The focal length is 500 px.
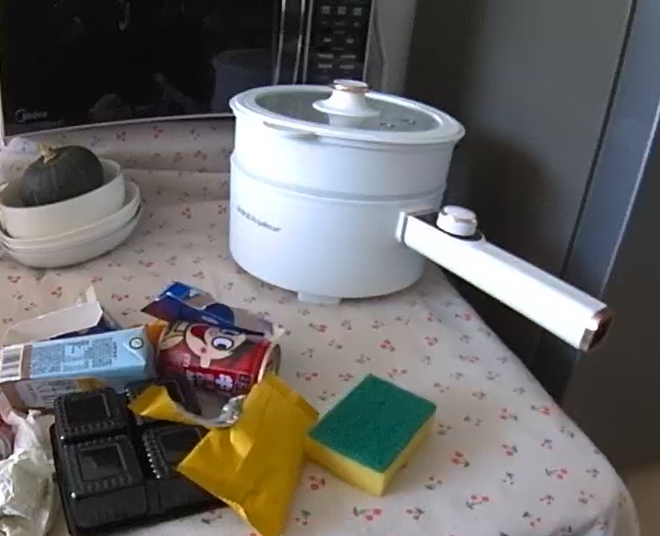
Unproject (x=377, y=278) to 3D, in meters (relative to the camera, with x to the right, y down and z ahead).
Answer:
(0.048, 0.011, 0.575)

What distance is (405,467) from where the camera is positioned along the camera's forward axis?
39.1 cm

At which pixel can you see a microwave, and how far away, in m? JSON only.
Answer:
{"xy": [180, 25], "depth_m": 0.626}

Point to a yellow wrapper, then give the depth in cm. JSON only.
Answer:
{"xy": [252, 462], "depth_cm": 33.3}

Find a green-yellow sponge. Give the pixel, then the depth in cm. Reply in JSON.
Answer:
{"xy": [372, 430], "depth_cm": 38.6}

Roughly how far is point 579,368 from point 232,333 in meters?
0.397

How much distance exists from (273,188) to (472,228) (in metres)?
0.188

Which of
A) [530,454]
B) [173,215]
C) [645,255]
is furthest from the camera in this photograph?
[173,215]

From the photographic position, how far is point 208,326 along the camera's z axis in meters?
0.430

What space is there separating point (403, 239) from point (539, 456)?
0.786 ft

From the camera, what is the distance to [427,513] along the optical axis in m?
0.353

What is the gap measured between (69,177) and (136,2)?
21.7 centimetres

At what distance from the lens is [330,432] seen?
379mm

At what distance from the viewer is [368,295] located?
58.3cm

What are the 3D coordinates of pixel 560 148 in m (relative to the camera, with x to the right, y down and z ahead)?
(0.256, -0.145, 0.609)

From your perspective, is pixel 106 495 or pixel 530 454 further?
pixel 530 454

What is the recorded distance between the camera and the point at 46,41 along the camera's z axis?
22.79 inches

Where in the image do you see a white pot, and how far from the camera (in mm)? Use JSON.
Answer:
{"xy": [340, 193], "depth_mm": 520}

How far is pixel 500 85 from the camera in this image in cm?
70.3

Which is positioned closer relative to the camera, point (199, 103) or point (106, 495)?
point (106, 495)

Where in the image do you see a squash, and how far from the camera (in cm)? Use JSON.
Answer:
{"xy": [63, 176], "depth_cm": 59.8}

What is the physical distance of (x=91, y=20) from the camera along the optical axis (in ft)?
1.929

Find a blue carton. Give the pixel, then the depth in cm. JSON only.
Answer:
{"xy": [75, 362], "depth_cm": 39.2}
